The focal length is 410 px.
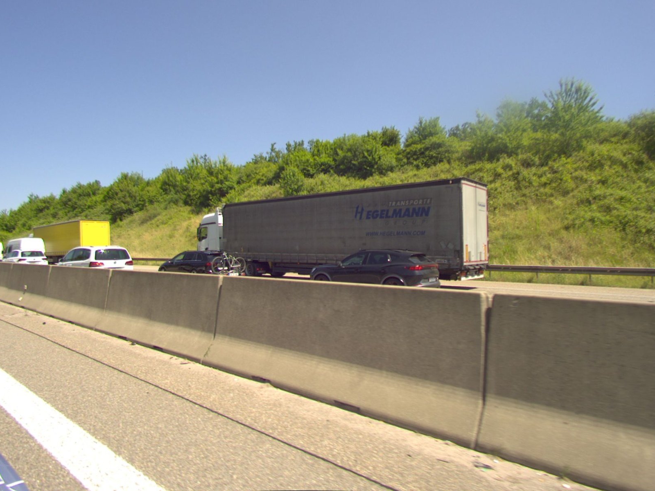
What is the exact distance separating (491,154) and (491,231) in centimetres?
2301

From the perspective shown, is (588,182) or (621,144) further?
(621,144)

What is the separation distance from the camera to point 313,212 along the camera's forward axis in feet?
60.4

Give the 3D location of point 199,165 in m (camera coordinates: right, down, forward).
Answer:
(-20.93, -12.64, 65.73)

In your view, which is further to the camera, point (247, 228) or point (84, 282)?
point (247, 228)

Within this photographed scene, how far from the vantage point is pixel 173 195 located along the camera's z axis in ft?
210

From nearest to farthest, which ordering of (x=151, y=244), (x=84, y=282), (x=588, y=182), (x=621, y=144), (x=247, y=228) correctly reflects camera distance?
1. (x=84, y=282)
2. (x=247, y=228)
3. (x=588, y=182)
4. (x=621, y=144)
5. (x=151, y=244)

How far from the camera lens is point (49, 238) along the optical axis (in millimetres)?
40494

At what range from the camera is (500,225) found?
15640mm

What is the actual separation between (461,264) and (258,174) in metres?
45.2

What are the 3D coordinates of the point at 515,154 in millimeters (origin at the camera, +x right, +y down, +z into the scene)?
(14792, -7011, 33108)

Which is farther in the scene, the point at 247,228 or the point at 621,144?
the point at 621,144

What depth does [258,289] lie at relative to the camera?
52.0 ft

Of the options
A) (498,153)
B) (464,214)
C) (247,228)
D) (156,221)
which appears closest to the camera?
(464,214)

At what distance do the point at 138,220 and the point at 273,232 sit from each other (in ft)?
173

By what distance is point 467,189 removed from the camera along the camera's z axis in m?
14.0

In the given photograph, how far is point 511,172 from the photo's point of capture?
3075cm

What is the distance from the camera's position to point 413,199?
15285 millimetres

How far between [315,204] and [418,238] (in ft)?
17.1

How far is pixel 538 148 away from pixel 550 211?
8.78m

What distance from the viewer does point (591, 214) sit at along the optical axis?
2386 cm

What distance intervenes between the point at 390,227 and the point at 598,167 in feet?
66.4

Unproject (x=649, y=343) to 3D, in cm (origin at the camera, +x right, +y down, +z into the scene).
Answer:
(200, 60, 266)
